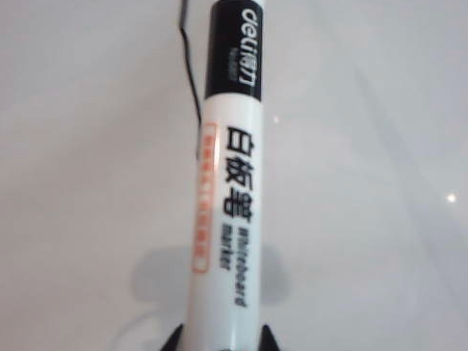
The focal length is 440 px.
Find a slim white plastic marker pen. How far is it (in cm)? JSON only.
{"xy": [222, 331], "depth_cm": 8.4}
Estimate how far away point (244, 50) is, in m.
0.105
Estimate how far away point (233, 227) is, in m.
0.092
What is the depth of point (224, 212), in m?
0.092
